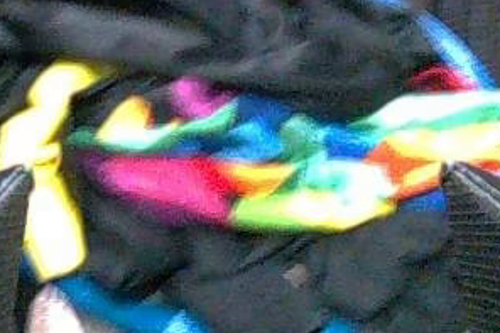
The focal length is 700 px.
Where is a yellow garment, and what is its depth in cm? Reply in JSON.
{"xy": [54, 247], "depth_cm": 34.3}
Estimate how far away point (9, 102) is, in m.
0.399
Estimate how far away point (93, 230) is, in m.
0.344
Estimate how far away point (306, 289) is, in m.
0.318
